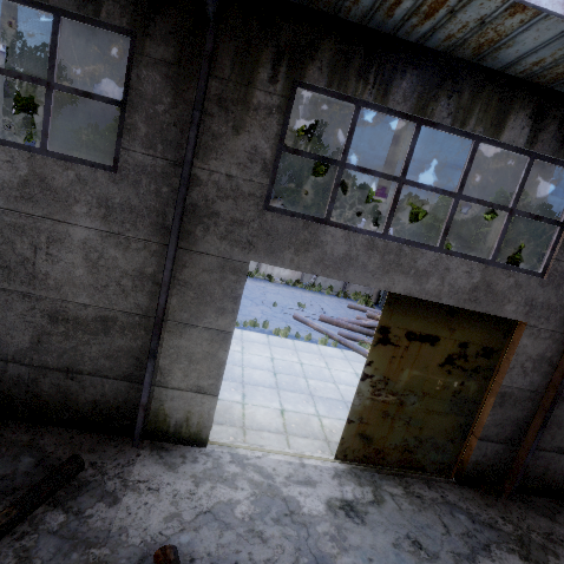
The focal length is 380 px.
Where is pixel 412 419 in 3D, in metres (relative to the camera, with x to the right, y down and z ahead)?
(2.77, 2.93, 8.08)

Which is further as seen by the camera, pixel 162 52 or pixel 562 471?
pixel 562 471

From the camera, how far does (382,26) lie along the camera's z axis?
5804 mm

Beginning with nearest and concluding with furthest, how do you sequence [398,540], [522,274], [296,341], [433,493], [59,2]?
1. [59,2]
2. [398,540]
3. [522,274]
4. [433,493]
5. [296,341]

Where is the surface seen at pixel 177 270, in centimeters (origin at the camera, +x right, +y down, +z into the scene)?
(-182, -19, 651)

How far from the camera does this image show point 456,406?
8.12 metres

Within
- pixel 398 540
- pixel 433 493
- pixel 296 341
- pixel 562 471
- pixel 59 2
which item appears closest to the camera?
pixel 59 2

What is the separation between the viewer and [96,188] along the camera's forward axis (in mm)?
6038

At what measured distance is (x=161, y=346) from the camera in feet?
22.4

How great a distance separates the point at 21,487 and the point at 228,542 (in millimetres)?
3226

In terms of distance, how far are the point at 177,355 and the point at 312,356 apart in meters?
7.38

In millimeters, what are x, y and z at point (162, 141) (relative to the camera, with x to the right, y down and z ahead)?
(-1907, -2239, 5973)

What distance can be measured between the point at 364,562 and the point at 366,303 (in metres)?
17.7

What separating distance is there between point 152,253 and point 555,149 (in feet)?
23.7

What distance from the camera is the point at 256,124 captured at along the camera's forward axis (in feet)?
19.9

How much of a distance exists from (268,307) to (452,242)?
54.0 feet

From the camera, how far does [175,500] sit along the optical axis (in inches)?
241

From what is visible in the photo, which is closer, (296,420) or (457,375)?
(457,375)

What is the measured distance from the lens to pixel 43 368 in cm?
669

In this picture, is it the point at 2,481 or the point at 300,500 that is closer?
the point at 2,481

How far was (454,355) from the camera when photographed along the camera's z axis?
7801 millimetres

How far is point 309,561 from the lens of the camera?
5.70 m

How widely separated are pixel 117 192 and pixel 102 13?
2.54m
